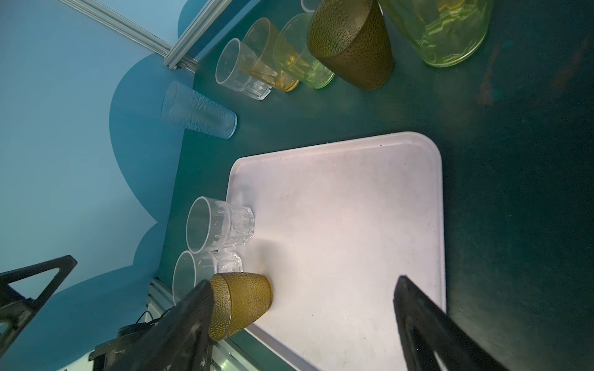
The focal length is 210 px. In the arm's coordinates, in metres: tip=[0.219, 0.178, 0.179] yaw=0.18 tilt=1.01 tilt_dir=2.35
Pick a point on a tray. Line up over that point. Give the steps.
Tray: pixel (345, 202)
Spot straight below the gripper: (402, 262)
Error right in the picture ≈ -0.060 m
Error up in the picture ≈ 0.064 m
Picture right, in the arm's axes = (cos(yaw), sin(yaw)) = (cos(0.18), sin(0.18)) = (0.984, 0.179)
Picture up, in the arm's axes = (-sin(yaw), cos(yaw)) = (-0.179, 0.984)
Move = error right × picture right + error up × picture up = -0.060 × (0.984, 0.179) + 0.064 × (-0.179, 0.984) = (-0.070, 0.052) m
New position = tip + move = (0.219, 0.178) + (-0.070, 0.052) = (0.149, 0.230) m
Distance to move = √((-0.070)² + 0.052²) = 0.087 m
Already lined up (within 0.02 m)? 0.087 ≥ 0.02, so no
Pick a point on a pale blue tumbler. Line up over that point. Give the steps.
Pale blue tumbler: pixel (188, 108)
Spot straight below the gripper: (402, 262)
Error right in the picture ≈ -0.329 m
Error up in the picture ≈ 0.256 m
Picture right, in the arm's axes = (cos(yaw), sin(yaw)) = (cos(0.18), sin(0.18)) = (0.984, 0.179)
Picture up, in the arm's axes = (-sin(yaw), cos(yaw)) = (-0.179, 0.984)
Move = error right × picture right + error up × picture up = -0.329 × (0.984, 0.179) + 0.256 × (-0.179, 0.984) = (-0.370, 0.193) m
New position = tip + move = (0.219, 0.178) + (-0.370, 0.193) = (-0.151, 0.371) m
Distance to move = √((-0.370)² + 0.193²) = 0.417 m
Already lined up (within 0.02 m)? 0.417 ≥ 0.02, so no
